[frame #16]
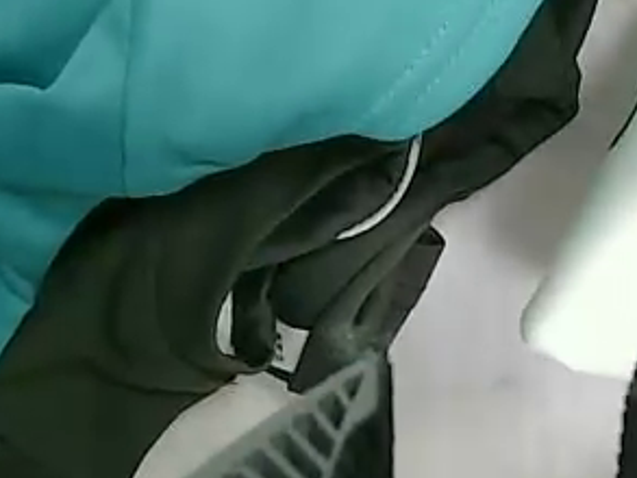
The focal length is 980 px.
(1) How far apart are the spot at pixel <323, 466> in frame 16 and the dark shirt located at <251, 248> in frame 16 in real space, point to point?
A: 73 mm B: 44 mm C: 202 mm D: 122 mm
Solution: D
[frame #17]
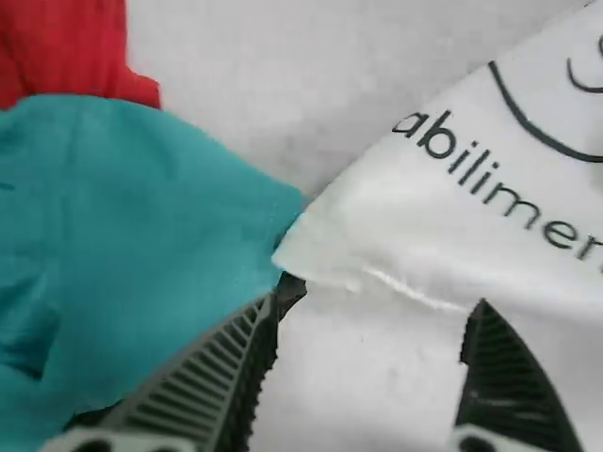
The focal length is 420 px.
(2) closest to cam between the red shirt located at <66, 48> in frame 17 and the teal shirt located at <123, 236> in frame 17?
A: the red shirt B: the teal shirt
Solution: B
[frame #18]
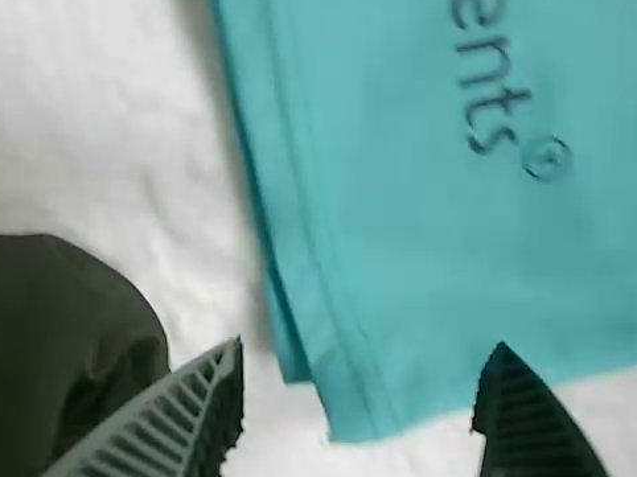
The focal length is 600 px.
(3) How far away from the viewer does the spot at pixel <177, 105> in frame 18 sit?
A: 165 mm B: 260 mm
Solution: A
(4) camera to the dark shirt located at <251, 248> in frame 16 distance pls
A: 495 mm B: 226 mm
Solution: B
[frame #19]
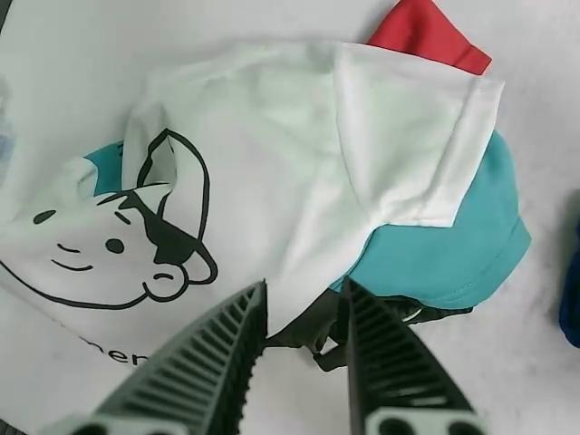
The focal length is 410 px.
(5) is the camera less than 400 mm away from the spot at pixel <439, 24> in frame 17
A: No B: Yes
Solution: B
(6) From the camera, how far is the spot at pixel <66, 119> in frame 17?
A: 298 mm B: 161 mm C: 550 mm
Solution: B
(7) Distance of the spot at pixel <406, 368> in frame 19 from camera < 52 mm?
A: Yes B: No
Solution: B
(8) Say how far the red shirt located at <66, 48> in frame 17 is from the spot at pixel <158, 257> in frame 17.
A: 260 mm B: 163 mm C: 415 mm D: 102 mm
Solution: D
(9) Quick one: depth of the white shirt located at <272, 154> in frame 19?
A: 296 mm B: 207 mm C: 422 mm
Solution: B
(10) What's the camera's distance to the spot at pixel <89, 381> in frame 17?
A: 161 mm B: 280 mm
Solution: A
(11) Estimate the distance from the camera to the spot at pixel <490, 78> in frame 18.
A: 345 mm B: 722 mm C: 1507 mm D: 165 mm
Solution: D
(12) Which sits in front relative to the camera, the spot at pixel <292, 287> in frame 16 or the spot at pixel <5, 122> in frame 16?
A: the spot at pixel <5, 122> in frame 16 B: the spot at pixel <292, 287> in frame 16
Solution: A
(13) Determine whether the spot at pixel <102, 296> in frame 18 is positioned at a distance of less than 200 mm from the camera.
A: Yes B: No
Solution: A
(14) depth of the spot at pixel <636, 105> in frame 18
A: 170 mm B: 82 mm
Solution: A
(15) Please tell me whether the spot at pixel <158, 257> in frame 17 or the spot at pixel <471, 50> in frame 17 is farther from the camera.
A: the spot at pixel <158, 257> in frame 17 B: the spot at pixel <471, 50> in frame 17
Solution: B
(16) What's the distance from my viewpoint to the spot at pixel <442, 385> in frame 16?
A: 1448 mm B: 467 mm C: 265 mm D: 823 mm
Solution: C
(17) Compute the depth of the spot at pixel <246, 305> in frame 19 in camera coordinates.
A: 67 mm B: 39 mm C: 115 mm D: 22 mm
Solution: C
